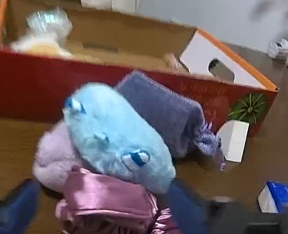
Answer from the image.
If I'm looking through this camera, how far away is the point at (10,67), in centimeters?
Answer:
Close to 26.4 cm.
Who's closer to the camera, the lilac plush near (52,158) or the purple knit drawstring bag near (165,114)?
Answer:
That's the lilac plush.
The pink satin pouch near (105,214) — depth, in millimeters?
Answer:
Close to 168 mm.
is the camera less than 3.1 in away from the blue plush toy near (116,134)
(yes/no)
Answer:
no
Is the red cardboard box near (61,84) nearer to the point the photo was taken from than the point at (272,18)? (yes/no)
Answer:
yes
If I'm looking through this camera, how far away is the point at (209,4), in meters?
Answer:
Around 1.462 m.
